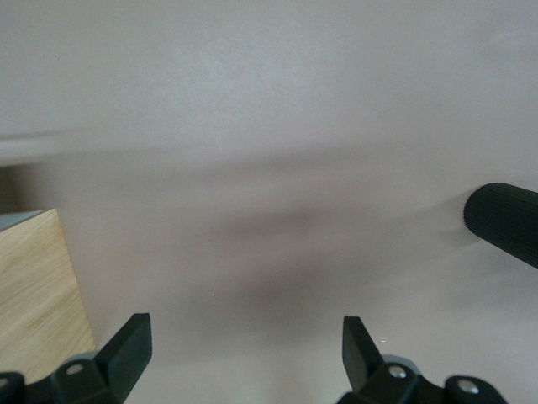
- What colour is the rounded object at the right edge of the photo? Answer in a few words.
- It is black.
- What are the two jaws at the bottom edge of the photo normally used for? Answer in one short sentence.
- They are normally used for gripping and holding objects.
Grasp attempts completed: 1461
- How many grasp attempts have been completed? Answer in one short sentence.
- 1461 grasp attempts have been completed.
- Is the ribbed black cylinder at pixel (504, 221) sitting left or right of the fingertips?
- Right
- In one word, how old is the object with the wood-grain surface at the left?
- Unknown
